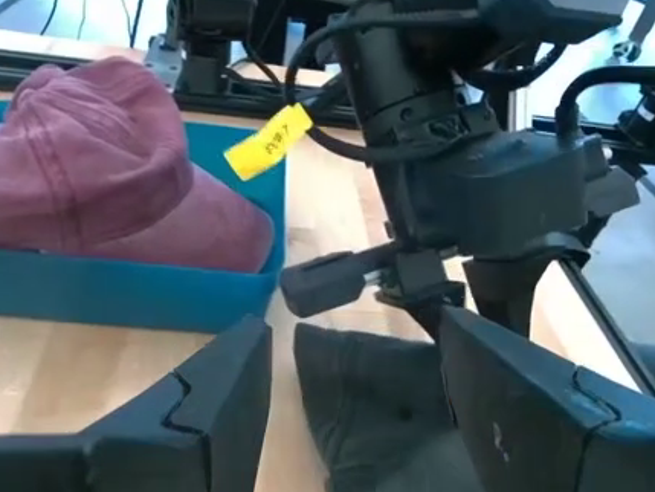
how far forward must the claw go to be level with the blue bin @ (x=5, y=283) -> approx. 174 mm
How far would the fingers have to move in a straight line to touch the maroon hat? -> approx. 223 mm
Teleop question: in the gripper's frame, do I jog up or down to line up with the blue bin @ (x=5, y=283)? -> down
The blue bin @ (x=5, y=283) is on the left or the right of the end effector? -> left
